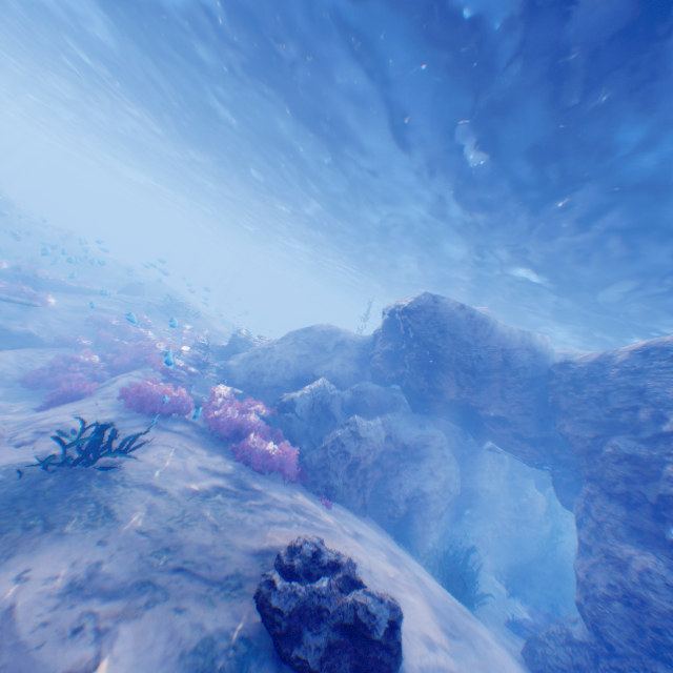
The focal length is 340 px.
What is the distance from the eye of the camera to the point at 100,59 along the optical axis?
16.7m

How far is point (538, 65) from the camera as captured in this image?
7.00 m

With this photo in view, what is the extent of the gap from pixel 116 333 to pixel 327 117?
1519cm

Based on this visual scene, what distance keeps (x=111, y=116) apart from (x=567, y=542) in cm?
3954

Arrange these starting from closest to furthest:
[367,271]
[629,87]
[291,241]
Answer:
[629,87] < [367,271] < [291,241]

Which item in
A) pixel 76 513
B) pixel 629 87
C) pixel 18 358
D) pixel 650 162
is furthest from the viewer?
pixel 18 358

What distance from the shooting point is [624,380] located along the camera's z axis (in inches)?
332

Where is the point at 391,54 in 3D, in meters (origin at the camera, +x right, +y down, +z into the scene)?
(1.38, -7.07, 8.43)

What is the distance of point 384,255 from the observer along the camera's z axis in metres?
24.0

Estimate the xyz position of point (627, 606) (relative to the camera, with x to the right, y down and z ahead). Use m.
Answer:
(5.68, 5.27, 6.58)

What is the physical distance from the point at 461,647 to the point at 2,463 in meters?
8.80

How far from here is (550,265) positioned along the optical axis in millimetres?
14273

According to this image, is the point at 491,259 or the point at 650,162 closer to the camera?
the point at 650,162

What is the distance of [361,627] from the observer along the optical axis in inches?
159

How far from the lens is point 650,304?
43.8 ft

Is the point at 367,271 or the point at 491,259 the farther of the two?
the point at 367,271

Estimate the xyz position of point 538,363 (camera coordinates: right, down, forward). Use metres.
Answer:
(6.31, 0.84, 10.49)

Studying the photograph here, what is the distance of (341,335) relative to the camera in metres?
14.5

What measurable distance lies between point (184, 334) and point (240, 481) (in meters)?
15.9

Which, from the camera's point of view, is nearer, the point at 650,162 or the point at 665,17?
the point at 665,17

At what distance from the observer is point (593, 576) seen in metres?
7.40

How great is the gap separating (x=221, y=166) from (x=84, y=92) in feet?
32.9

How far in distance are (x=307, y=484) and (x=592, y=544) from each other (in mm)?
7117
